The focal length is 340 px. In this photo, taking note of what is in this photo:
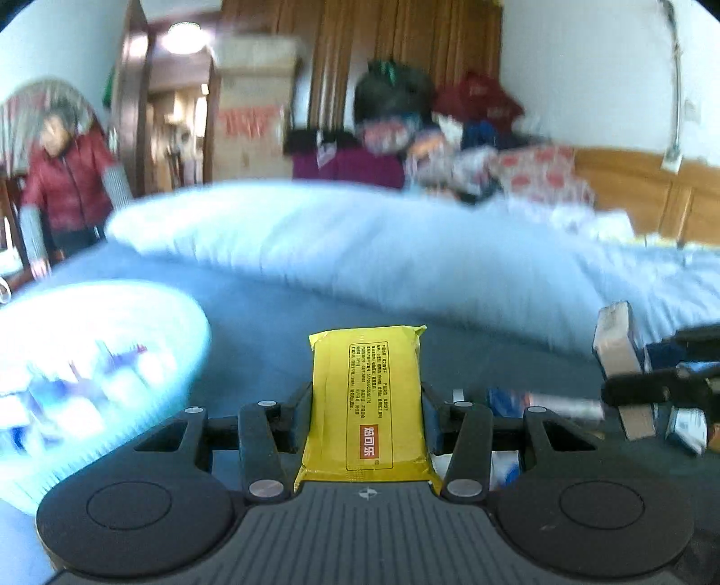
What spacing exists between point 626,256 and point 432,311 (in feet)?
1.707

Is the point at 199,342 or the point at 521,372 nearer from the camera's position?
the point at 199,342

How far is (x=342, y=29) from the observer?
1.564 meters

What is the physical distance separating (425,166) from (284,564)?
70.76 inches

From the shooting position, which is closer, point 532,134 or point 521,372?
point 521,372

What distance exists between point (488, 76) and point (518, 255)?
1.714 m

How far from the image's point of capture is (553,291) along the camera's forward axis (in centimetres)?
54.1

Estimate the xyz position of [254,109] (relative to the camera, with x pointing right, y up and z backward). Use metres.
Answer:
(-0.564, 1.044, -1.471)

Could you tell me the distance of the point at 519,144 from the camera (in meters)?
1.365

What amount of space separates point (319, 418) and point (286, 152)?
5.611 ft

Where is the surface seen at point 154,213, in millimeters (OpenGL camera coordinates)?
(-620, 283, -831)

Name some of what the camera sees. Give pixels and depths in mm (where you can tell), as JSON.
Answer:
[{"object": "light blue duvet", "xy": [360, 243], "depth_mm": 653}, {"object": "wooden headboard", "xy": [630, 194], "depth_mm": 929}, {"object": "yellow packet", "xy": [367, 396], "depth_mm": 139}, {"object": "grey-blue bed sheet", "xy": [270, 329], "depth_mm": 542}, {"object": "basket", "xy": [90, 360]}, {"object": "red jacket", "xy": [68, 180]}]

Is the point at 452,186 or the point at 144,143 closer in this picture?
the point at 452,186

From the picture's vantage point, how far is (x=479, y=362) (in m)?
0.511

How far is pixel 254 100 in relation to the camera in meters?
1.454

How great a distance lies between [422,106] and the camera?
61.16 inches

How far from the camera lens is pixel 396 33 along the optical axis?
160.0 centimetres

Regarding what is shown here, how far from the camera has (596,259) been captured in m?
0.585
